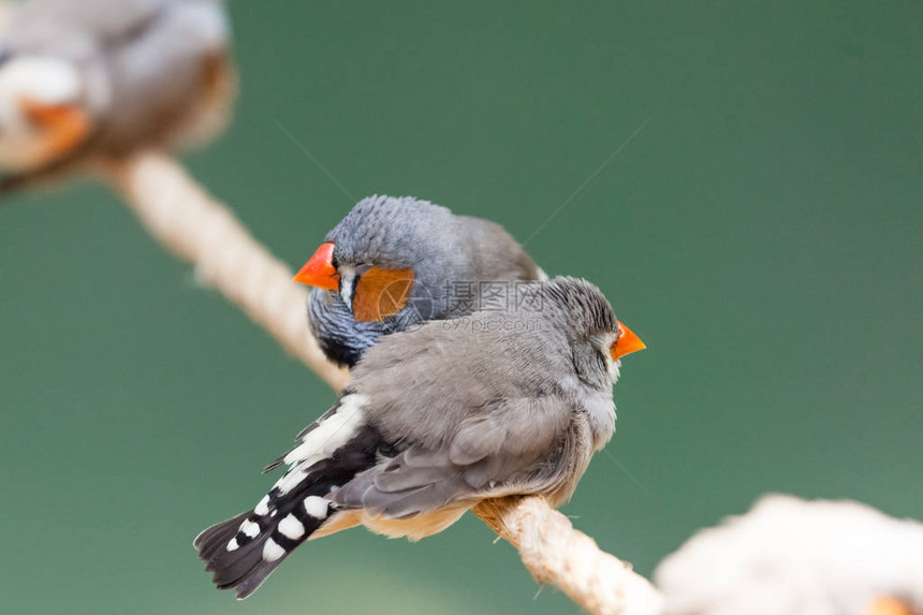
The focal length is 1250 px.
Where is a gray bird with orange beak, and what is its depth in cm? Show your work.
Pixel: (442, 429)
Edge pixels: (204, 558), (626, 330)
Size in pixels = sqrt((626 - 204)**2 + (558 - 330)**2) = 480 px
Real size ~ 9.0 cm
Depth = focal length * real size / size in pixels = 1250 * 9.0 / 480 = 23.4 cm
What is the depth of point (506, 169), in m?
0.325
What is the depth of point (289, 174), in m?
0.332
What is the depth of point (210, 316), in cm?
33.9
